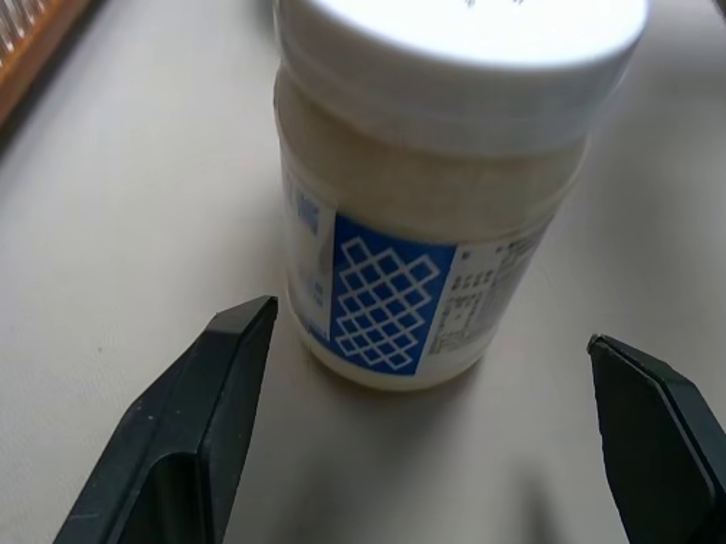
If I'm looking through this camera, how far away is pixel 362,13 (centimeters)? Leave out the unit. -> 7.5
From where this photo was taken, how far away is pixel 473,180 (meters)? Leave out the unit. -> 0.087
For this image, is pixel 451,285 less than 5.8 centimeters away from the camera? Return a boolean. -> false
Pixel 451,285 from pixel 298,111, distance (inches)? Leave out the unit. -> 1.6
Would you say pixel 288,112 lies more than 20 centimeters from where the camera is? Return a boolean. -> false
